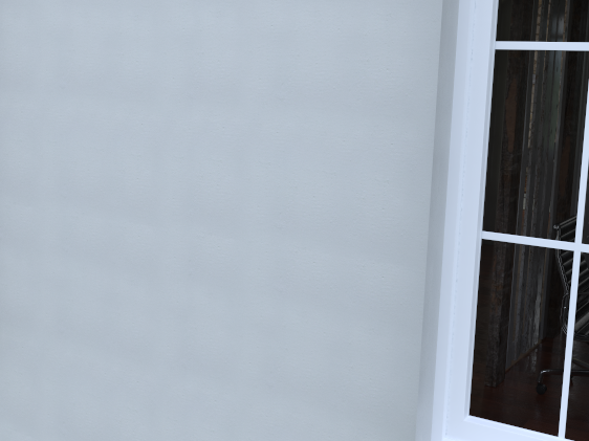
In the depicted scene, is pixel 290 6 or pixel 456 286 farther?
pixel 290 6

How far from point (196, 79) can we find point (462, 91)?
1047 millimetres

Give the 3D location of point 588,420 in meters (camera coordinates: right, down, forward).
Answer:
(1.59, 1.09, 5.25)

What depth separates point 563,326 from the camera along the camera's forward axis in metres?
5.38

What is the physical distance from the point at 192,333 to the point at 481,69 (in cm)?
148

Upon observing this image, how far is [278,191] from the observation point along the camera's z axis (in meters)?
3.21

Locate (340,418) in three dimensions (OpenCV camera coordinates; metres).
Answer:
(0.15, 0.67, 3.21)

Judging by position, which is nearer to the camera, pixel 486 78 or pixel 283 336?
pixel 486 78

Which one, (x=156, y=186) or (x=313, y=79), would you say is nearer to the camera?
(x=313, y=79)

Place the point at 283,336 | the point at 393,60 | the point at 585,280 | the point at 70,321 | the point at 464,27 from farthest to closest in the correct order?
the point at 585,280 > the point at 70,321 > the point at 283,336 > the point at 393,60 > the point at 464,27

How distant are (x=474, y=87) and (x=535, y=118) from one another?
3.36 m

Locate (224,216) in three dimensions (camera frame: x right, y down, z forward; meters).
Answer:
(-0.25, -0.02, 3.34)

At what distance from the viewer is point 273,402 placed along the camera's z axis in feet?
11.0

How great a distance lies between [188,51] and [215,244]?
708mm

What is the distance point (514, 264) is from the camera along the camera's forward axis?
588cm

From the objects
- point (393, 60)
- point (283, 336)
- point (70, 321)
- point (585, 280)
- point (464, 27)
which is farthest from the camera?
point (585, 280)

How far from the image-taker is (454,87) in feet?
8.92

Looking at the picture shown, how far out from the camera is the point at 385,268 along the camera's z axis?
3.05m

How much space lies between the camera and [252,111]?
323 centimetres

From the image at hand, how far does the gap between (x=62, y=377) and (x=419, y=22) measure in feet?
6.89

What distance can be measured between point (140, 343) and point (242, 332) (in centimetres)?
49

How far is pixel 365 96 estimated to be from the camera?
3008 mm

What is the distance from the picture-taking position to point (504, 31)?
9.84 m
